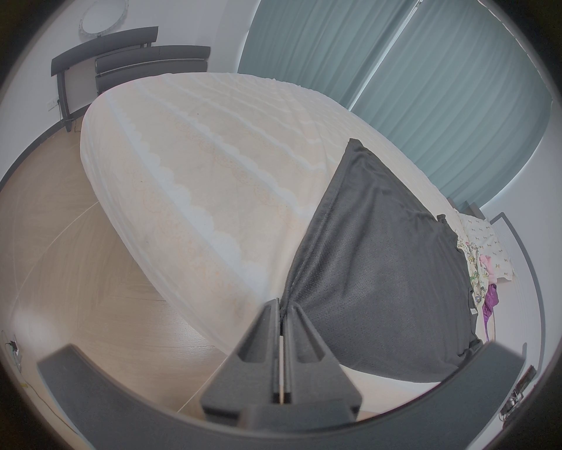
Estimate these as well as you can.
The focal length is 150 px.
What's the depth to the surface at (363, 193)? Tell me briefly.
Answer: 0.193 metres, roughly.
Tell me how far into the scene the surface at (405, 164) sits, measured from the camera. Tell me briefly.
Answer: Roughly 0.620 metres.
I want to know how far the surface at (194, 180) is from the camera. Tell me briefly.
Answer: Roughly 0.117 metres from the viewpoint.
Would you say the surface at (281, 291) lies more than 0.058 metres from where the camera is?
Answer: yes
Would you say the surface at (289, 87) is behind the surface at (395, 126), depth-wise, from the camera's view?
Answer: no
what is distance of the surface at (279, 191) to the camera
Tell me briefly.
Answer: 0.146 metres from the camera.
